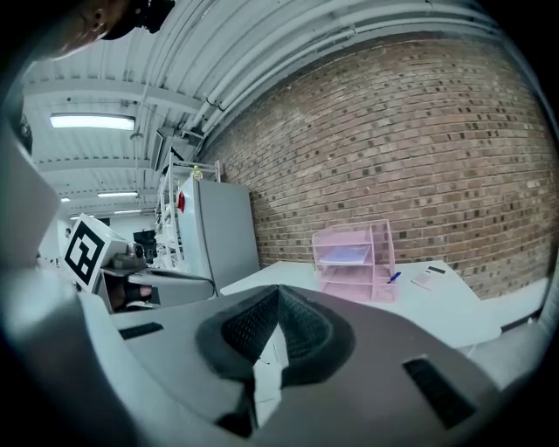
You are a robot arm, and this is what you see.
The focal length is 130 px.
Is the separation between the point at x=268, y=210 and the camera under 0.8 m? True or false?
false
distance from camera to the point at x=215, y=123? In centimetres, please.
Around 136.8 cm.
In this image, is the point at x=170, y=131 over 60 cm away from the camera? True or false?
true
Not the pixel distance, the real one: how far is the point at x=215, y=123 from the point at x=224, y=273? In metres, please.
Roughly 1.755 m.
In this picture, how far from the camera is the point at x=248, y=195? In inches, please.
It's 48.6 in away.
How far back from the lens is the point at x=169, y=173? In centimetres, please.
The depth is 108.6 cm.
